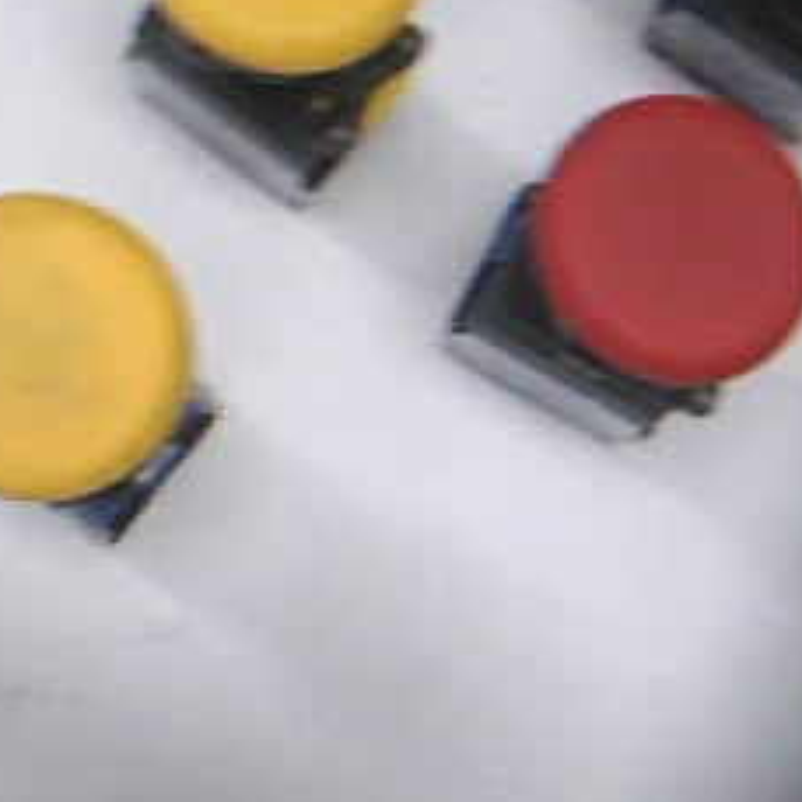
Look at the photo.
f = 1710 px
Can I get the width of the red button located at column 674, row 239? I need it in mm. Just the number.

37

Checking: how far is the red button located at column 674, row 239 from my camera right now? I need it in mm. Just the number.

219

